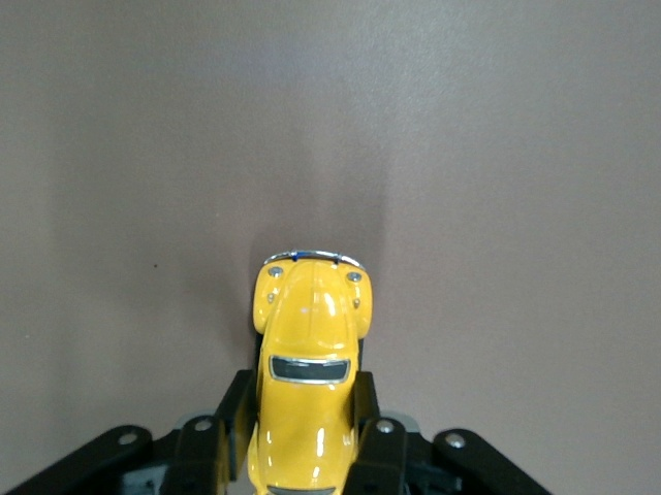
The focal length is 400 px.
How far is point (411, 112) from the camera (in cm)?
16.6
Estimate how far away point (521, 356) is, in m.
0.182
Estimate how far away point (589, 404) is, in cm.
18.8
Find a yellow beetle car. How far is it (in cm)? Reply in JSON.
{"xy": [313, 294], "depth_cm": 14.5}
